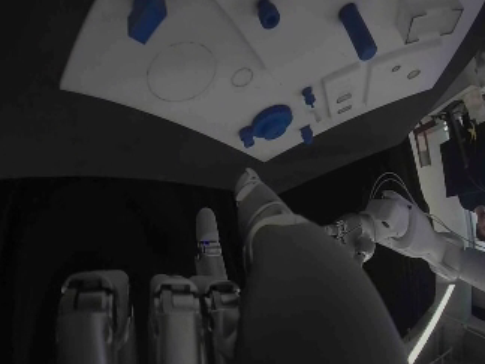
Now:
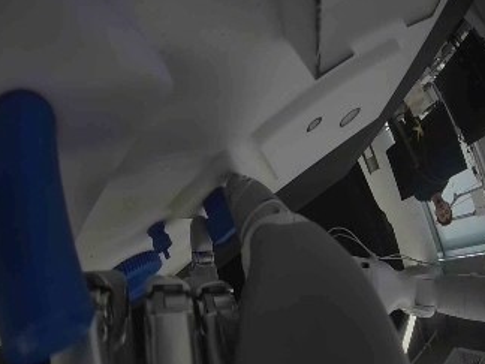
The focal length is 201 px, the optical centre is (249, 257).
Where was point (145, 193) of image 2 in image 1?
[325, 61]
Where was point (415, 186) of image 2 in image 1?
[461, 188]
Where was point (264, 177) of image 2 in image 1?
[361, 92]
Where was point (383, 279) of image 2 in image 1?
[421, 226]
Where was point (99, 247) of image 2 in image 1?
[288, 78]
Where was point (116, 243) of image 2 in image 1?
[293, 82]
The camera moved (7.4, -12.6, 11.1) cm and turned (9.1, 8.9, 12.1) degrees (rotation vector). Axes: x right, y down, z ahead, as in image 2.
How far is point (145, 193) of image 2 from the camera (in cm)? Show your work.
In image 1: (325, 61)
Lens distortion: too large to triangulate
Estimated depth ≈ 9.7 cm
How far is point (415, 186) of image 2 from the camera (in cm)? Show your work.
In image 1: (461, 188)
Lens distortion: too large to triangulate
Estimated depth ≈ 108.4 cm
